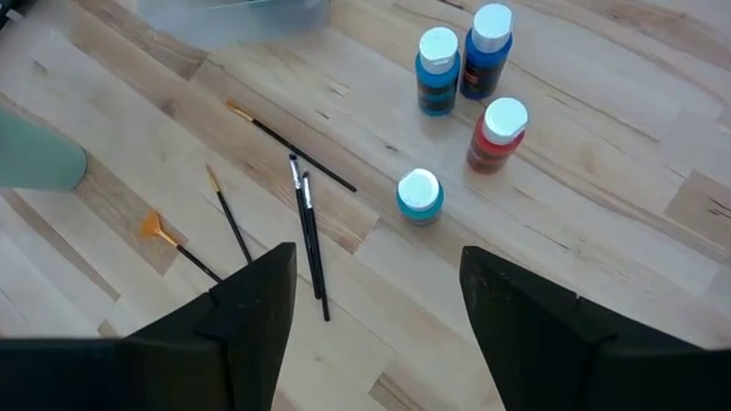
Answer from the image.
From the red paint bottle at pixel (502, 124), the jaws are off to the left as seen in the photo.
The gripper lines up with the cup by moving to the left.
